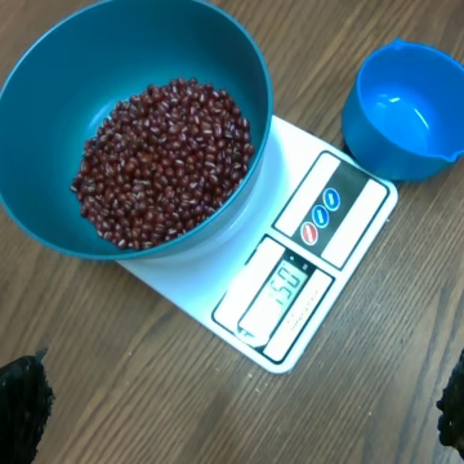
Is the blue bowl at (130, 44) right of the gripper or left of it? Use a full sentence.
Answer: To center on the blue bowl at (130, 44), the arm must translate left.
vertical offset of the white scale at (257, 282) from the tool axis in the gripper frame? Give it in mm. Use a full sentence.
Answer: In the gripper's own frame, the vertical correction needed to align with the white scale at (257, 282) is 79 millimetres down.
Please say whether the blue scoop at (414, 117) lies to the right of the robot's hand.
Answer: Yes.
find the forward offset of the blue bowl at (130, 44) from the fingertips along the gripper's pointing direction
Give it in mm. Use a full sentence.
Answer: The forward offset of the blue bowl at (130, 44) from the gripper's fingertips along the gripper's pointing direction is 239 millimetres.
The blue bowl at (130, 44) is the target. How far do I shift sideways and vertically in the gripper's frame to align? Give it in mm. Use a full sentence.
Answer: The sideways and vertical offset from the gripper's axis to the blue bowl at (130, 44) is 84 millimetres left and 63 millimetres up.
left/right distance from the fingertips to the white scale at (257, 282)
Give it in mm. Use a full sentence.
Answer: The lateral shift required before the jaws line up with the white scale is 2 millimetres right.
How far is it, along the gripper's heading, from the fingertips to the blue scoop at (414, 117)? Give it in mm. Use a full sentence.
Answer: The remaining forward travel before the fingers are even with the blue scoop at (414, 117) is 240 millimetres.
